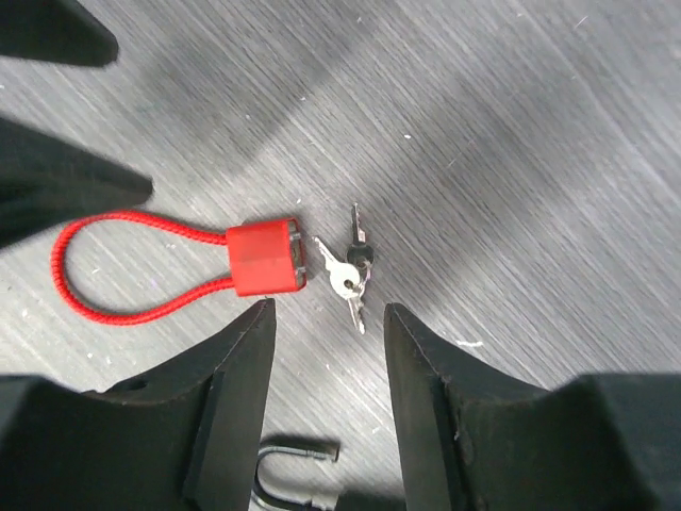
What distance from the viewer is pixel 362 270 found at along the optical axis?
19.9 cm

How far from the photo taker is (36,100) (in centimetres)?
20.7

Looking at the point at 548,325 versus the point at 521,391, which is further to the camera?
the point at 548,325

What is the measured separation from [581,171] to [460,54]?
71 mm

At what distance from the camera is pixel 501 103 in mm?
175

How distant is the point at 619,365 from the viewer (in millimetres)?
192

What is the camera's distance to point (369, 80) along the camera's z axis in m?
0.181

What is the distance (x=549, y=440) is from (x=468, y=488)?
2.8cm

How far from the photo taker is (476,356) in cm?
20.1

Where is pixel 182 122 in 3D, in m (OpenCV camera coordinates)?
(-0.073, -0.065, 0.198)

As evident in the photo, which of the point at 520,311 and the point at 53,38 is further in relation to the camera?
the point at 520,311

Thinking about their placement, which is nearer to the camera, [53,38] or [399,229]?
[53,38]

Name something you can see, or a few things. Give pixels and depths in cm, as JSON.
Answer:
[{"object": "keys", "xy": [349, 273], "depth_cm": 19.8}]

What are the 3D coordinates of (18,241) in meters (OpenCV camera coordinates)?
(-0.098, -0.006, 0.128)

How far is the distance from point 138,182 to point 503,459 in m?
0.128

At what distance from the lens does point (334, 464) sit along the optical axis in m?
0.228

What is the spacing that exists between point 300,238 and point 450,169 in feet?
0.246

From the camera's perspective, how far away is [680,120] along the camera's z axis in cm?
16.7
